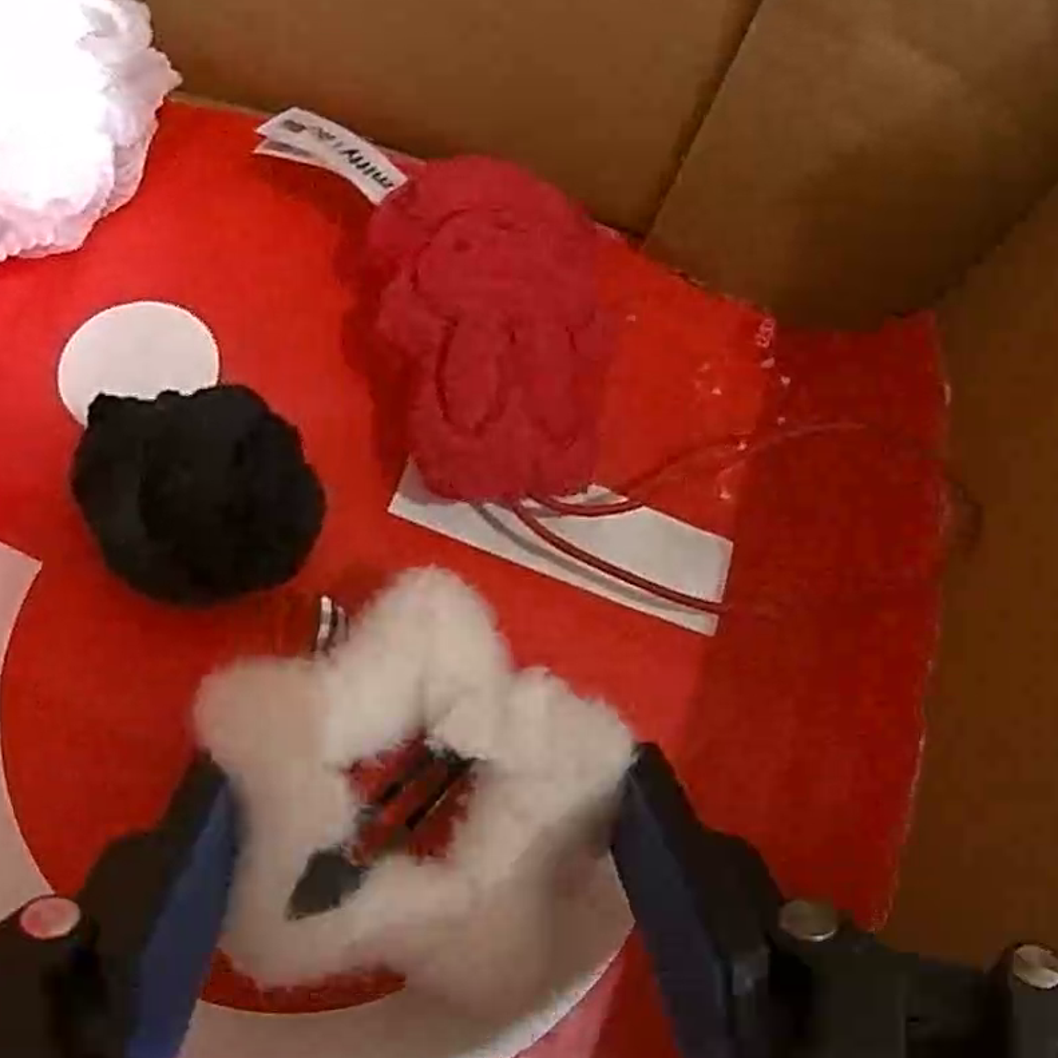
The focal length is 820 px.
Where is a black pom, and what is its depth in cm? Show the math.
Pixel: (199, 491)
Endpoints: (189, 393), (207, 604)
Size in pixels = √((207 − 189)² + (604 − 393)²) = 212 px
Real size ≈ 3.2 cm
Depth = focal length × real size / size in pixels = 820 × 3.2 / 212 = 12.4 cm
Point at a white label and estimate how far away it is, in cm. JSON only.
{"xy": [296, 135], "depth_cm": 15.3}
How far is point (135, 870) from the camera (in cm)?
8.2
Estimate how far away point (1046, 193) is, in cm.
11.4
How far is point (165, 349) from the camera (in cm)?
15.1
